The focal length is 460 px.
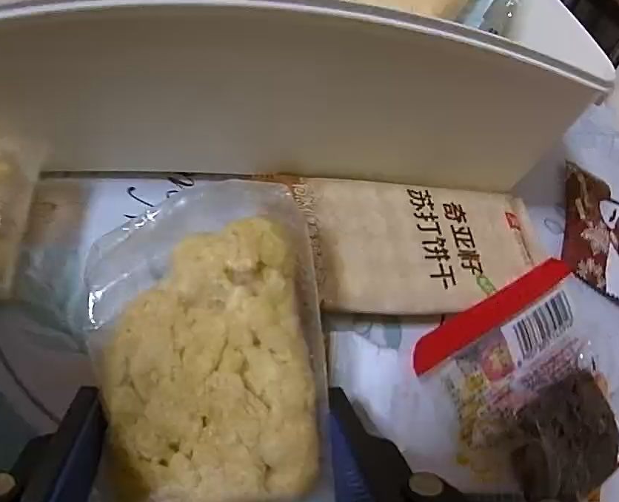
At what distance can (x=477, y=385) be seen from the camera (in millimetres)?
136

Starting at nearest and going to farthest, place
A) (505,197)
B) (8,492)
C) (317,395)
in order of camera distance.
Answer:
(8,492), (317,395), (505,197)

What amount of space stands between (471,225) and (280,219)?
9.2 centimetres

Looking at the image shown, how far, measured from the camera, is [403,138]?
0.17 m

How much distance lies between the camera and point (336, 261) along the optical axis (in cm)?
15.9

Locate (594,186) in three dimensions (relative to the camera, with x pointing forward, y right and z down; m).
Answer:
(0.219, 0.164, -0.037)

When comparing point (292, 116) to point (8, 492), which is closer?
point (8, 492)

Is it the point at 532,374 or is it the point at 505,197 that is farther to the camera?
the point at 505,197

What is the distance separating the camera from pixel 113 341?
109 mm

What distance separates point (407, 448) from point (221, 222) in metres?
0.09

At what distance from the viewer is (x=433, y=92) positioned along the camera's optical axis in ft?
0.47

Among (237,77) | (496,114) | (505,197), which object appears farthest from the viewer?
(505,197)

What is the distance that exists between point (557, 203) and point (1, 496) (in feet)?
0.86

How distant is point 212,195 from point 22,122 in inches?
3.00

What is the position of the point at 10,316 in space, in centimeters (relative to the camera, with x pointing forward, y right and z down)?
(13.4, -10.5, 2.3)

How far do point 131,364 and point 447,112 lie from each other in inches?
5.16

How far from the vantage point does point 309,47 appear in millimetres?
125

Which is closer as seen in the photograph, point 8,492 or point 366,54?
point 8,492

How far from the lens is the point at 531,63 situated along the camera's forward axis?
129 mm

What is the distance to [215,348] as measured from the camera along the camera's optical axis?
0.359 feet

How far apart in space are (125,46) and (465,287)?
141mm

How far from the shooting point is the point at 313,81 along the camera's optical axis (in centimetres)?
13.7

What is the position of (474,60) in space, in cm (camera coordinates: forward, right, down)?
(13.0, 5.5, -6.0)
